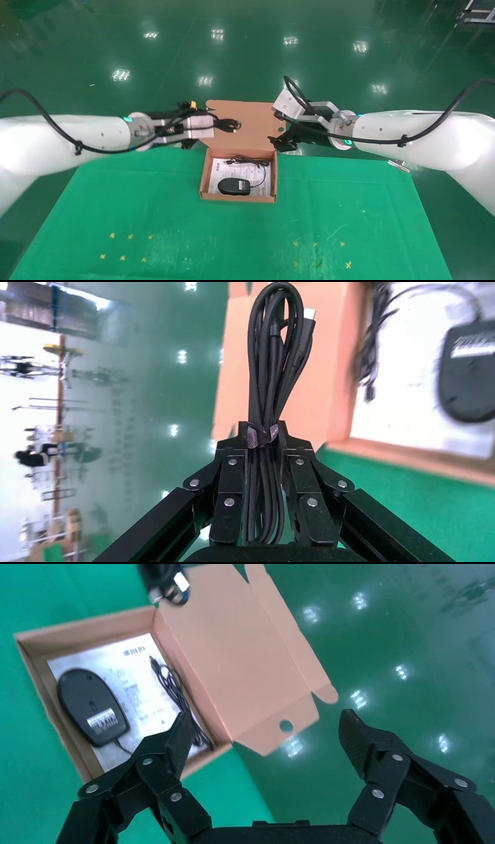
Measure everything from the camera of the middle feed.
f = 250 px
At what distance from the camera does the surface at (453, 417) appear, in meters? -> 0.263
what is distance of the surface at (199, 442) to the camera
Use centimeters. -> 55.2
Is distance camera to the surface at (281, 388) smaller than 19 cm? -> Yes
